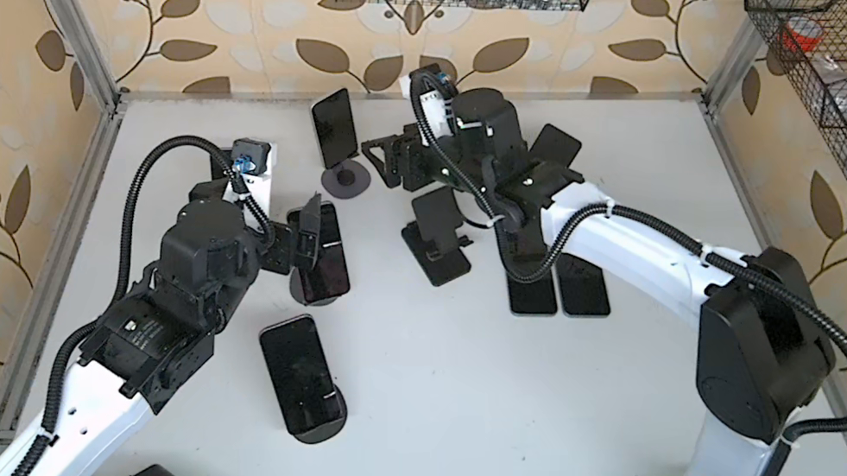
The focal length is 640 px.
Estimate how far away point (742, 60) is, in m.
1.18
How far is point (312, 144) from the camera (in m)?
1.00
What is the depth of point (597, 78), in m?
1.23
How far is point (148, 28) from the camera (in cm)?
115.0
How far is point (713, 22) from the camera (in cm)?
112.6
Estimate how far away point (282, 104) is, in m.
1.23
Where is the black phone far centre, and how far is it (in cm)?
(332, 104), 97.6 cm
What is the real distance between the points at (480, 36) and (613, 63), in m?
0.27
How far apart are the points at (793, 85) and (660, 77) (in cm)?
42.1
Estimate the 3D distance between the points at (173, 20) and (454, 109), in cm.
66.3
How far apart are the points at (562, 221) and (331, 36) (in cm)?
67.2
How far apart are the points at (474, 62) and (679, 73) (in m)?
0.40
